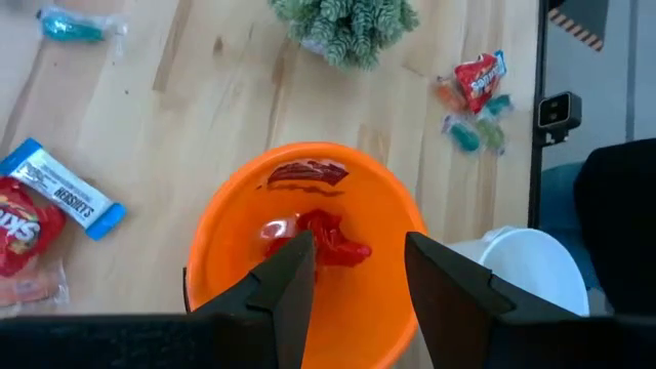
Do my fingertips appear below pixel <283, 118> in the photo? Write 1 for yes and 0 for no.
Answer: 1
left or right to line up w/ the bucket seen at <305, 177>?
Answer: left
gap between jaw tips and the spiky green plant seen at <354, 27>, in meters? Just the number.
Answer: 0.240
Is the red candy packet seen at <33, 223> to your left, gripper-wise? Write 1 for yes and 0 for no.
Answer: 1
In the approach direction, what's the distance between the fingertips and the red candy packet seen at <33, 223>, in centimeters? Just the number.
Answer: 13.2
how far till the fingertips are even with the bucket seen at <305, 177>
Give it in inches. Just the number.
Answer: 6.3
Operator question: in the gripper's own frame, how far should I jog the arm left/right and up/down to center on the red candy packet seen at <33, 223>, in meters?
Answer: left 0.241, down 0.058
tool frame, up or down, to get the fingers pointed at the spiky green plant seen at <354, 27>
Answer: up
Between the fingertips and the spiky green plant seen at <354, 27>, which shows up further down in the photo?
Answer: the fingertips
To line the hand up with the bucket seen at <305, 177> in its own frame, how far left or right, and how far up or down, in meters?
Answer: left 0.031, down 0.029
